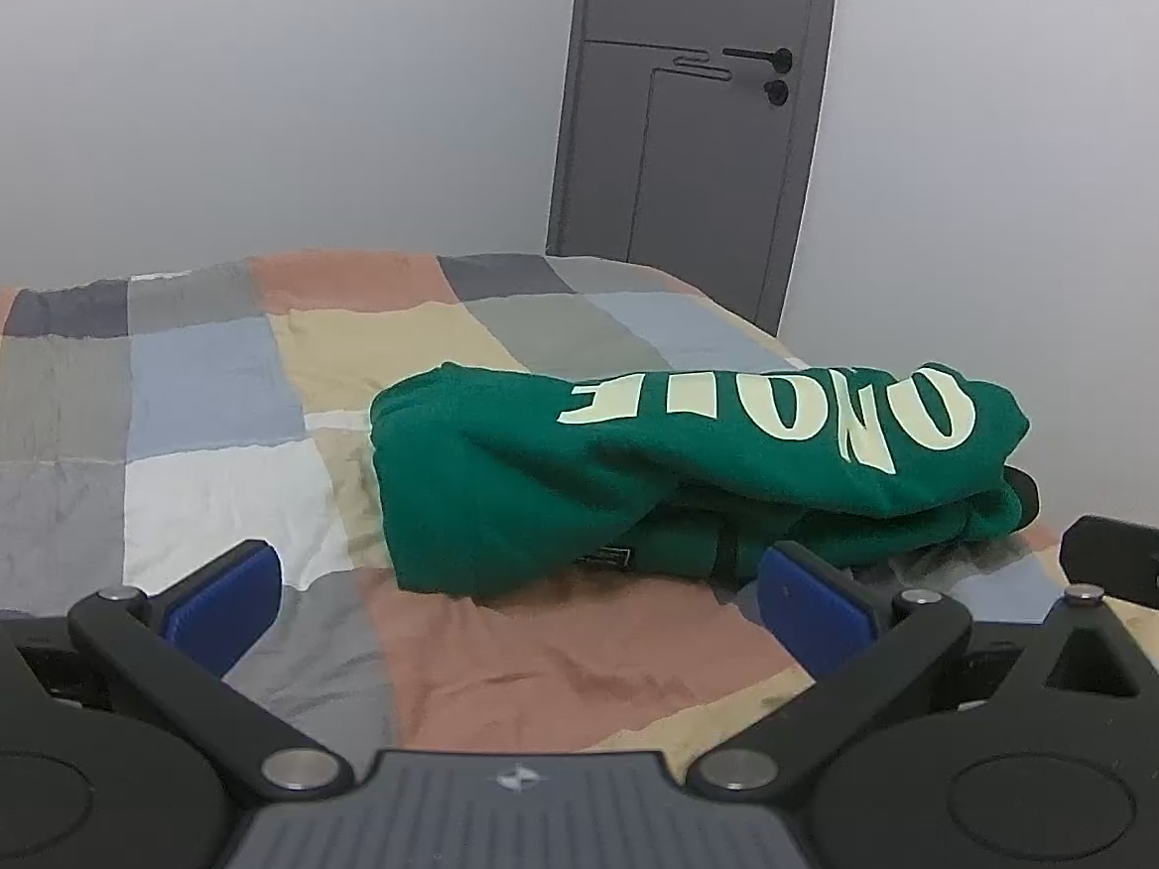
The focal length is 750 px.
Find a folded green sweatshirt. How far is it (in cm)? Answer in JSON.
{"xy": [683, 478], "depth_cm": 48.8}
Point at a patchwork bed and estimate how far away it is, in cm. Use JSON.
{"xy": [206, 389], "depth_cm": 69.7}
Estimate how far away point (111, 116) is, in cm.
149.2
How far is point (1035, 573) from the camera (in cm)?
51.5
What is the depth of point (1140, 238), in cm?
79.8
